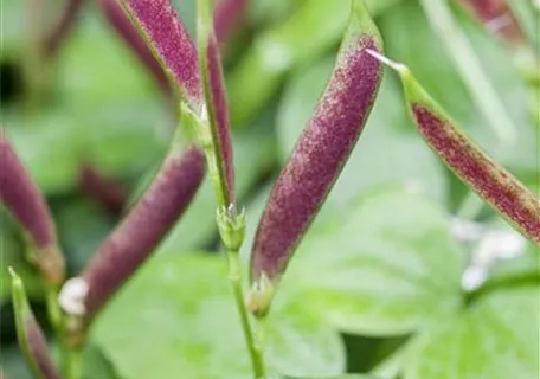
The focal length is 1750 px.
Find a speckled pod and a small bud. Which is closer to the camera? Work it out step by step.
Speckled pod: pixel (143, 226), depth ≈ 30.6 cm
Small bud: pixel (231, 226), depth ≈ 26.9 cm
Depths: 26.9 < 30.6
Closer to the camera: small bud
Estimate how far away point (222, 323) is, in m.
0.333
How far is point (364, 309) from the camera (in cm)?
32.9
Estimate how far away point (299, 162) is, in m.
0.268
